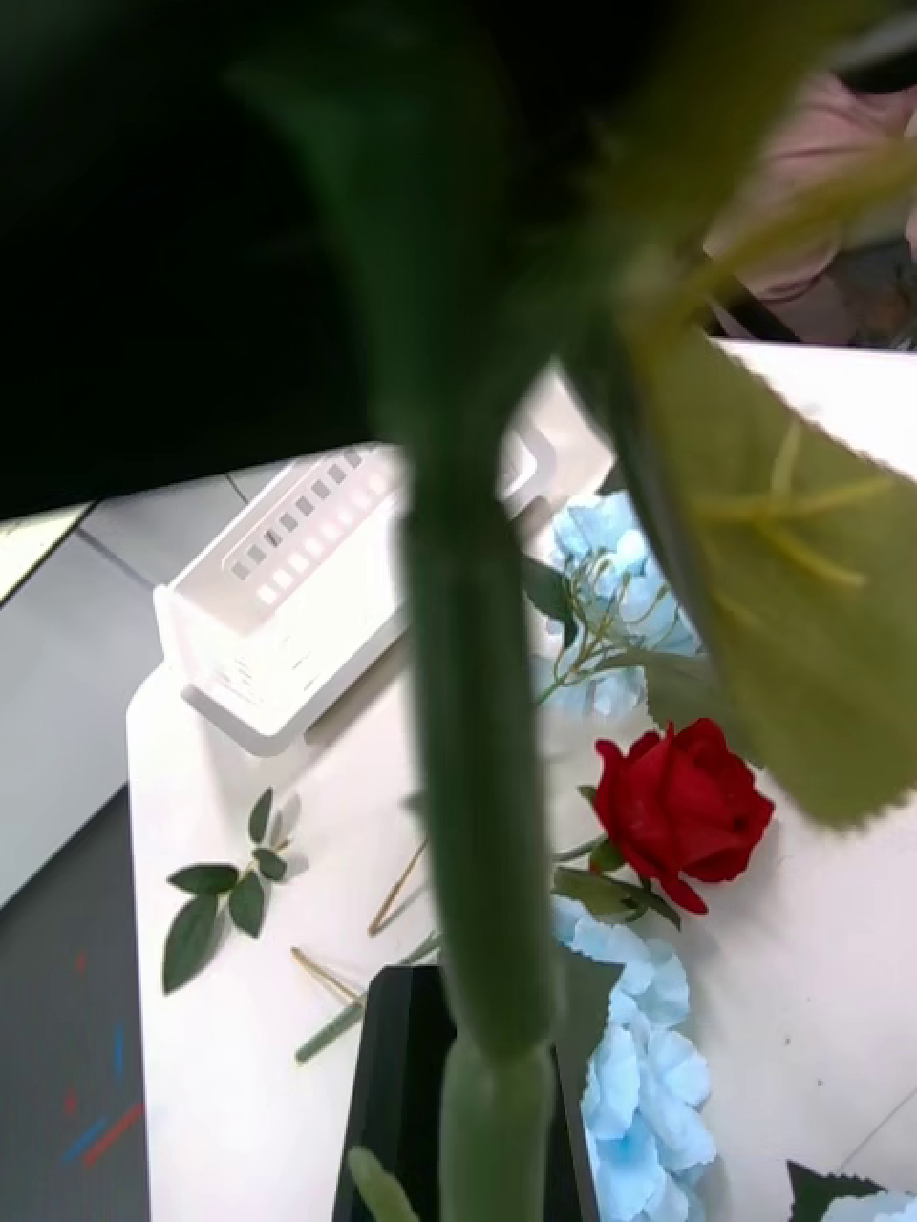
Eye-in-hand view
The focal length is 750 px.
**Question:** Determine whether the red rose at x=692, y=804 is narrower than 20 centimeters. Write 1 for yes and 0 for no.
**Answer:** 1

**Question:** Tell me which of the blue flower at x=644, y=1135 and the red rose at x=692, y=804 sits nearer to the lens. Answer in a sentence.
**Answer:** Of the blue flower at x=644, y=1135 and the red rose at x=692, y=804, the one in front from the camera's view is the blue flower.

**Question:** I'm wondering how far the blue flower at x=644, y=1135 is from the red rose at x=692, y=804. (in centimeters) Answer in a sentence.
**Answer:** The distance from the red rose at x=692, y=804 to the blue flower at x=644, y=1135 is 12.9 centimeters.

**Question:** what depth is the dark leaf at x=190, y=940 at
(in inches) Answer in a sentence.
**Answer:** The estimated depth of the dark leaf at x=190, y=940 from the camera is 22.4 inches.

